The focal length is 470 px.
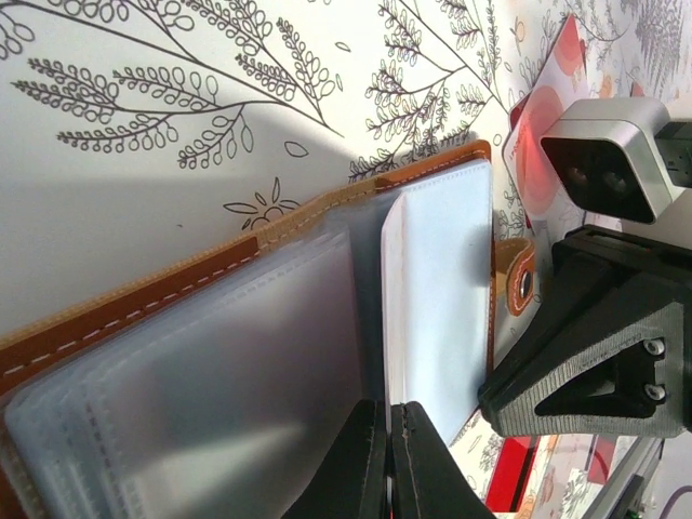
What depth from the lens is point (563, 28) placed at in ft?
0.636

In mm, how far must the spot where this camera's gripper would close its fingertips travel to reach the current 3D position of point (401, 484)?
33

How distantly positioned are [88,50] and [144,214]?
0.085 ft

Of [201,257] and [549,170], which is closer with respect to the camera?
[201,257]

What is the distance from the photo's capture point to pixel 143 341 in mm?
78

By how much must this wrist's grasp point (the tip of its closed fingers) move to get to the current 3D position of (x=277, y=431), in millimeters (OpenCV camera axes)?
(-24, 4, 10)

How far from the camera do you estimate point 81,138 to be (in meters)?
0.073

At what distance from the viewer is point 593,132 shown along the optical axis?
0.523 ft

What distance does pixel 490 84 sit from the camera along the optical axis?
0.515 ft

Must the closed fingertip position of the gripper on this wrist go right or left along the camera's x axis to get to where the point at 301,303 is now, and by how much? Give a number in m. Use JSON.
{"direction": "left", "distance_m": 0.019}

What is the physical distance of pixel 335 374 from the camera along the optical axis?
0.117 meters

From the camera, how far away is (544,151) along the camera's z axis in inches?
7.38

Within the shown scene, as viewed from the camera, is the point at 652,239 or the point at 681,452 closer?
the point at 652,239

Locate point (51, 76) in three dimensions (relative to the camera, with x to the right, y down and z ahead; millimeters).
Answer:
(-42, -26, 69)

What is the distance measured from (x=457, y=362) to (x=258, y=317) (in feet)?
0.289

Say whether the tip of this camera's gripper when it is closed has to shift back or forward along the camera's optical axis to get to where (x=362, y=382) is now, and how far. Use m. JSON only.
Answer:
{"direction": "forward", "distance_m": 0.031}

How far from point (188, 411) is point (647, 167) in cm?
15.7

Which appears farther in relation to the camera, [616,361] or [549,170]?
[549,170]

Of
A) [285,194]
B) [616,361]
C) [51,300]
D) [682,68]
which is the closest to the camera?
[51,300]

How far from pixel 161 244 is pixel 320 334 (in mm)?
42

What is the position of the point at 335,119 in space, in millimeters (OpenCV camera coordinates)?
(-2, -33, 109)

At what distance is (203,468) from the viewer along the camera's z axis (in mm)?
91

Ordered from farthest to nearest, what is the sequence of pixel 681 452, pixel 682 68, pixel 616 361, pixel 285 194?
pixel 681 452 → pixel 682 68 → pixel 616 361 → pixel 285 194

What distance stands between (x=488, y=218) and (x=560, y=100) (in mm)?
88

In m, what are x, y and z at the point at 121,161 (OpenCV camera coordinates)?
(-0.036, -0.016, 0.078)

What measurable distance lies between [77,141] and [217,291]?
33mm

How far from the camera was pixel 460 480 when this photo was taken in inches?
2.38
